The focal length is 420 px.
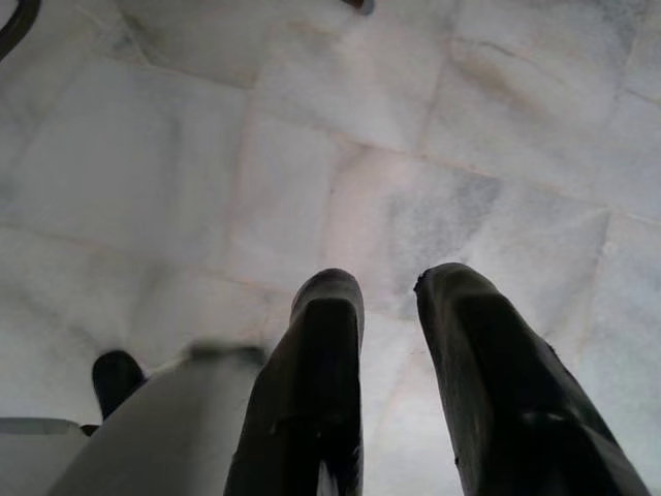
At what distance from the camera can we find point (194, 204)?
2.071 ft

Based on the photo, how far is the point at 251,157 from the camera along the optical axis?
640 mm

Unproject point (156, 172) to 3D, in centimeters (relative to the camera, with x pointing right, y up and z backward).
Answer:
(-26.8, 11.0, -63.1)

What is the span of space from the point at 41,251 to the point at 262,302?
0.339 m

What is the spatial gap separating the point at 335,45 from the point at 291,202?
0.851 ft

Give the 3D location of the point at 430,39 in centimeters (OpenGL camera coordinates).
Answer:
(15.9, 33.0, -66.4)

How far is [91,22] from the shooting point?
0.644 meters

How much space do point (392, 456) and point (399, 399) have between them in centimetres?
8.6

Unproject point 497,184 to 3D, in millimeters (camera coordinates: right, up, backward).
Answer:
(264, 95, -659)

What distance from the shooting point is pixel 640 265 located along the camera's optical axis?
0.669 metres

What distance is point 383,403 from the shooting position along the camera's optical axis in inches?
24.86

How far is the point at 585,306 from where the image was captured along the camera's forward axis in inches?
26.06

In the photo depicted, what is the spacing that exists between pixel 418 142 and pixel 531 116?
192mm

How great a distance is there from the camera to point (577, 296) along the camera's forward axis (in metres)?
0.662

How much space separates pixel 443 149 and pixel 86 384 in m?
0.652

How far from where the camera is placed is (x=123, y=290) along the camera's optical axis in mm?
620

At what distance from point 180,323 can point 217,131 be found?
0.299 m

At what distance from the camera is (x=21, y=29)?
550 mm
